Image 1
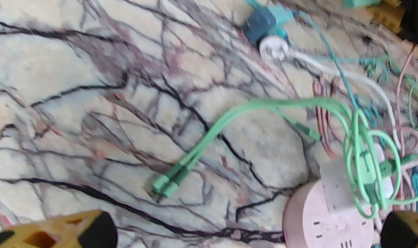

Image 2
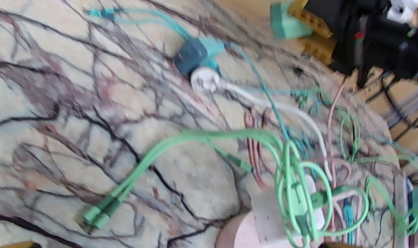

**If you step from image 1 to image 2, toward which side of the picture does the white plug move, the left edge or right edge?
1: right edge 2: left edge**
2

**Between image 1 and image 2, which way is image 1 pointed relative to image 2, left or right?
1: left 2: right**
1

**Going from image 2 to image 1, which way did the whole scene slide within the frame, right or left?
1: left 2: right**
2

